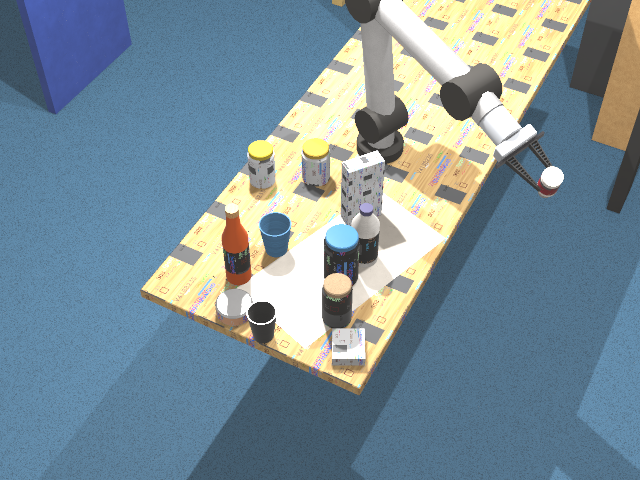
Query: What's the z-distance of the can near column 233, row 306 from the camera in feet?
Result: 6.9 feet or so.
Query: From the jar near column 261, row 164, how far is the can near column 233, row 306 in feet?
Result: That's roughly 1.3 feet.
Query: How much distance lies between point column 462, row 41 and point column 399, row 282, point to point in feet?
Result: 3.1 feet or so.
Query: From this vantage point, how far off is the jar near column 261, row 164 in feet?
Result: I'd estimate 7.6 feet.
